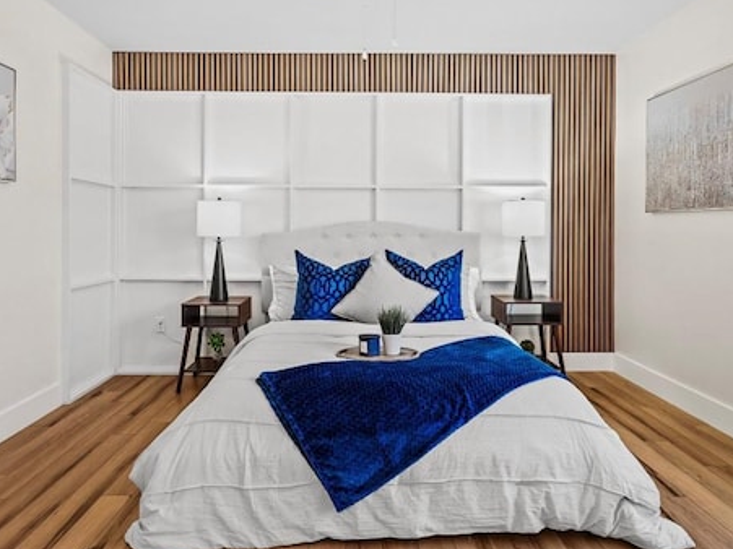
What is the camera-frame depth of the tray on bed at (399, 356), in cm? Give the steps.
Opposite edges: (336, 353), (418, 355)
Actual size across the view ≈ 39.6 cm
Size in pixels = √((418 - 336)² + (355 - 353)²) = 82 px
Focal length ≈ 600 px
Distance = focal length × actual size / size in pixels = 600 × 39.6 / 82 = 289.8 cm
